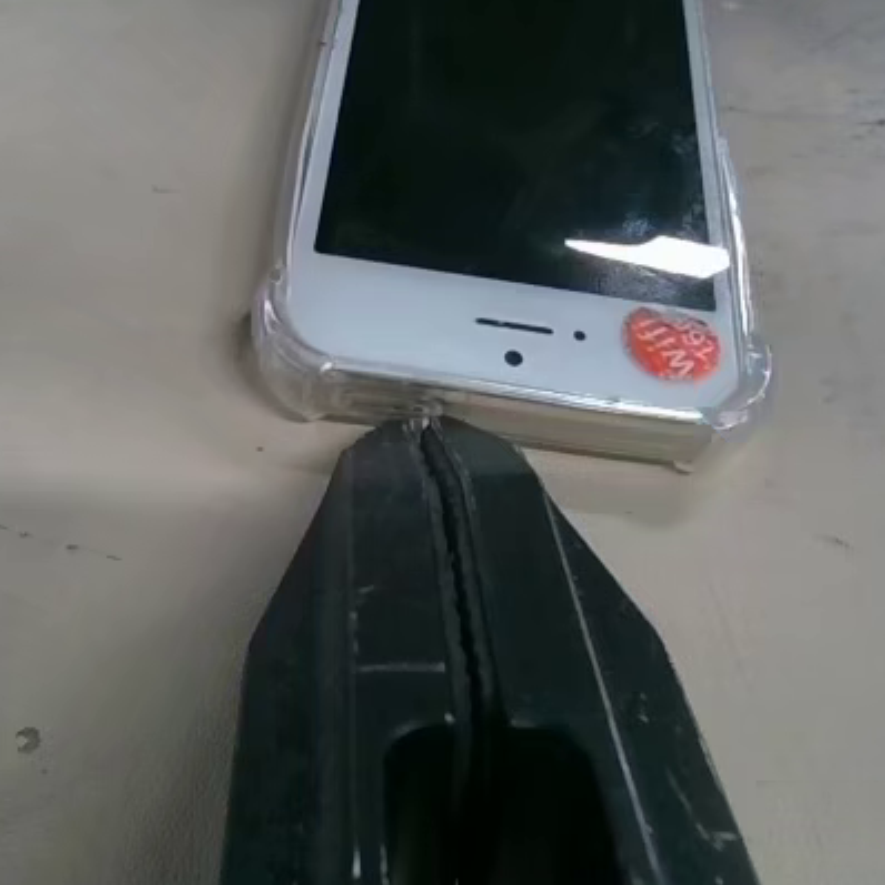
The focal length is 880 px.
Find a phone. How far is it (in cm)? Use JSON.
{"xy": [512, 256], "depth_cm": 11.2}
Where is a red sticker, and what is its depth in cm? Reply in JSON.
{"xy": [672, 345], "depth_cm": 10.7}
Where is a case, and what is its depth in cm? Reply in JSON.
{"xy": [316, 385], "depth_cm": 10.3}
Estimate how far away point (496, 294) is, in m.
0.108
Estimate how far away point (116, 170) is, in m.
0.124
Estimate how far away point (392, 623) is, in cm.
6.3
